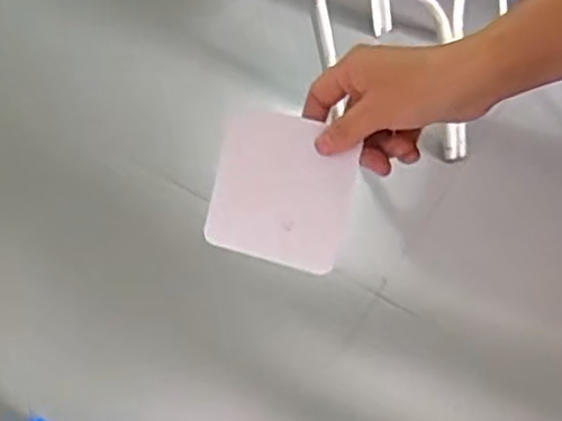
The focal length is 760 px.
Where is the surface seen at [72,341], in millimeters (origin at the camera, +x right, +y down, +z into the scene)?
(-413, 265, 1626)

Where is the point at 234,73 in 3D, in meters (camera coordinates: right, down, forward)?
(-0.098, -0.304, 1.708)

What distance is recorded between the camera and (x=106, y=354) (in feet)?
5.359

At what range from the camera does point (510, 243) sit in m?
1.359

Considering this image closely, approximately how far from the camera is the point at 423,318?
1.303 meters

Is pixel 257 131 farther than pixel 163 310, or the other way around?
pixel 163 310

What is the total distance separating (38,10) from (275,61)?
1.738 ft

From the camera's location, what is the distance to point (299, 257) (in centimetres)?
47.7

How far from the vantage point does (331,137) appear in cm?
46.1

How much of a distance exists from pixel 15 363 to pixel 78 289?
19.0 cm

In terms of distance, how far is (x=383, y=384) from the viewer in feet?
4.051

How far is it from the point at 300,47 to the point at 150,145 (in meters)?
0.392

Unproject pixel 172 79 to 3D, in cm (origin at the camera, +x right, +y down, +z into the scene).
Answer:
(-22.6, -28.4, 167.8)

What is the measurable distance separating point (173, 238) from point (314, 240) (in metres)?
1.291

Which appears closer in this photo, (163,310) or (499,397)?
(499,397)

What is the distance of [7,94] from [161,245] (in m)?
0.442

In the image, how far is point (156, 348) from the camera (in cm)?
165.4

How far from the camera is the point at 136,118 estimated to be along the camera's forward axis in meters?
1.688

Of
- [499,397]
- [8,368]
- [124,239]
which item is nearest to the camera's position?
[499,397]

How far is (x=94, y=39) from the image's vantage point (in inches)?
65.31

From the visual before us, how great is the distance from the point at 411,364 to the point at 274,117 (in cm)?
86.3

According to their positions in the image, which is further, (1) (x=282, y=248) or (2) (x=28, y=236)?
(2) (x=28, y=236)

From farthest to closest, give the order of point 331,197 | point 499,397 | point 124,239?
point 124,239
point 499,397
point 331,197
